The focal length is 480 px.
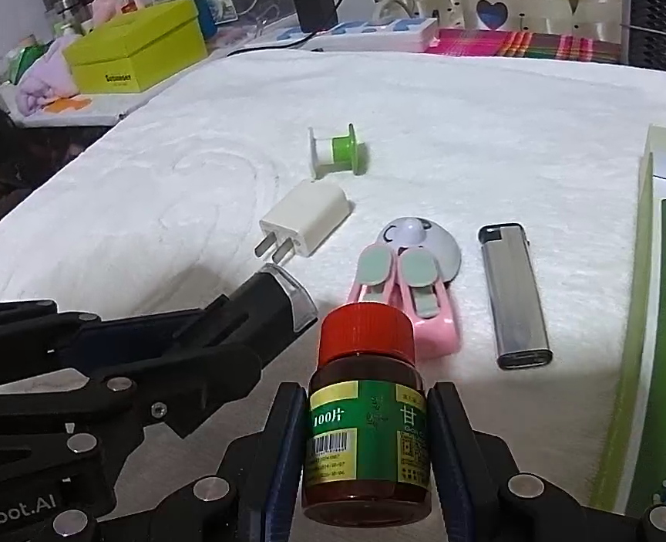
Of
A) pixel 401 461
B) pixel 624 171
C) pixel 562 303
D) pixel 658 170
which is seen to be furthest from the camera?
pixel 624 171

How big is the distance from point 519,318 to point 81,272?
270 millimetres

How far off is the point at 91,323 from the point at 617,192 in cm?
27.0

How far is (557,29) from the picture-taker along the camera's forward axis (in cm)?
58.7

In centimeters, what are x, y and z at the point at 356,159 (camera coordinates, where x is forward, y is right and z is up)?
(29.4, 1.4, 7.0)

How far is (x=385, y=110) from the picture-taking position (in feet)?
1.18

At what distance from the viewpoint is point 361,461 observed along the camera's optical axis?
0.314ft

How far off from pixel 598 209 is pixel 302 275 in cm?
16.4

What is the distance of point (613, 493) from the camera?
0.330ft

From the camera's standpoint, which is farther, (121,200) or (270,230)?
(121,200)

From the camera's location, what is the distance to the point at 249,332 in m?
0.15

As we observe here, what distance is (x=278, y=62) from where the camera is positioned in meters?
0.50

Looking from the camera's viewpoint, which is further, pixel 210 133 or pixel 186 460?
pixel 210 133

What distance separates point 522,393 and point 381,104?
0.27 m

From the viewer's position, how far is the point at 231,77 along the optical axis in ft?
1.66

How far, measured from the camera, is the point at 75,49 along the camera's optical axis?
0.70 meters

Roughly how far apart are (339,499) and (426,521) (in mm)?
65

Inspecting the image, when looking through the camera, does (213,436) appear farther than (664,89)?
No

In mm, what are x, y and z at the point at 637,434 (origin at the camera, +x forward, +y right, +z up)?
(136, 108, -58)

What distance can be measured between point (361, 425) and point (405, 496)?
1.9 centimetres

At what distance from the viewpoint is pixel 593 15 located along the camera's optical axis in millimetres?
536

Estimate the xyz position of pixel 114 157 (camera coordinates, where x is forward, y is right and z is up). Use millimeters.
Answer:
(421, -215, 110)

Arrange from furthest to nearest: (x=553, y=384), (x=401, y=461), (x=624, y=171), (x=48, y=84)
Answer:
1. (x=48, y=84)
2. (x=624, y=171)
3. (x=553, y=384)
4. (x=401, y=461)
